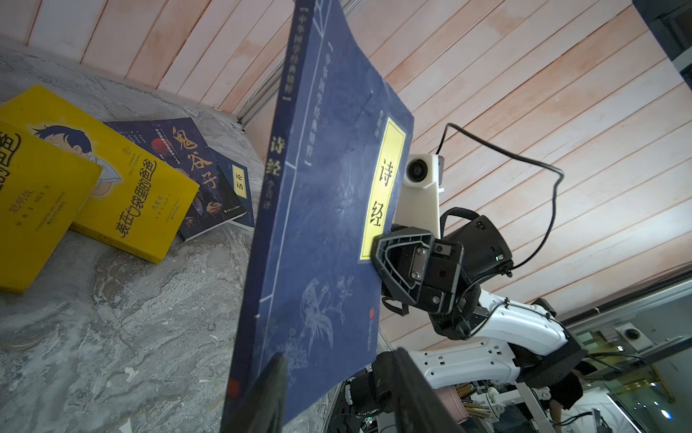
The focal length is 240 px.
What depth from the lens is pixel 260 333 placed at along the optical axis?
88 mm

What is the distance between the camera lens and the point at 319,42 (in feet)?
0.306

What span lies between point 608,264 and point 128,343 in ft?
3.246

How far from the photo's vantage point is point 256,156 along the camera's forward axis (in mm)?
726

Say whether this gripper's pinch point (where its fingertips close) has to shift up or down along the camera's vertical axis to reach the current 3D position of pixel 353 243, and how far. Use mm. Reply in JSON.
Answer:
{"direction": "up", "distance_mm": 37}

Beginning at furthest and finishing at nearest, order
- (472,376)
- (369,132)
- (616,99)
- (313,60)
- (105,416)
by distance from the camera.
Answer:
(616,99) → (472,376) → (105,416) → (369,132) → (313,60)

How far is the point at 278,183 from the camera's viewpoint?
0.285ft

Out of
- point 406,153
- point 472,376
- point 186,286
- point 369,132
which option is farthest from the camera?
point 472,376

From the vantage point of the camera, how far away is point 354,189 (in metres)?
0.146

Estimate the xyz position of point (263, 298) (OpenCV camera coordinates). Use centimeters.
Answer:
(-2.7, 2.6, 8.7)

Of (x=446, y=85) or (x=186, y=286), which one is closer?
(x=186, y=286)

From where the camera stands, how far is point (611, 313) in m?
0.598

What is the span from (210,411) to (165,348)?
9.3 cm

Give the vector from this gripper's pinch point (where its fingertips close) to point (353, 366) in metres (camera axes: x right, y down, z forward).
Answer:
(0.009, 0.045, 0.076)

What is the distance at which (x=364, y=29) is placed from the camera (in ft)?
2.261

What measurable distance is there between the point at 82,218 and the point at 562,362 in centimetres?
69.6

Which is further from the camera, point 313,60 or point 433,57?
point 433,57

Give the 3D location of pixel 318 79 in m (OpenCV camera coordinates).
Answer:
(-0.009, -0.053, 0.097)

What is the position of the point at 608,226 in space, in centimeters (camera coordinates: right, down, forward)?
(67.6, 1.0, 60.8)

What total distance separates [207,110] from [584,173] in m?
0.975

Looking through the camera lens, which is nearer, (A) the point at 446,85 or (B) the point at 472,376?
(B) the point at 472,376

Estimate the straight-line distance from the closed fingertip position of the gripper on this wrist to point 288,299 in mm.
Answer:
30

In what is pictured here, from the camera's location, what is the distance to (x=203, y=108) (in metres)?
0.630

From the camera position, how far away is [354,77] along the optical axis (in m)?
0.125

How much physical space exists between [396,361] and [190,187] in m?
0.431

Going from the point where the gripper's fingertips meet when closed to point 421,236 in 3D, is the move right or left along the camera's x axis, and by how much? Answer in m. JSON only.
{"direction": "right", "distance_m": 0.072}

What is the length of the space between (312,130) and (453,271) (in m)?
0.183
